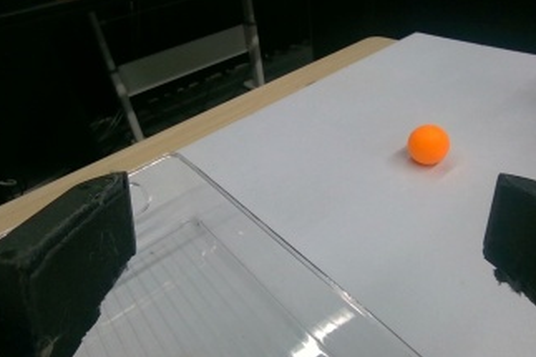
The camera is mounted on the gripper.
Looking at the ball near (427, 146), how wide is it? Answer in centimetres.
Approx. 4.1 cm.
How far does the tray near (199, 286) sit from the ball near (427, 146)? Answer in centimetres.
Approx. 24.8 cm.
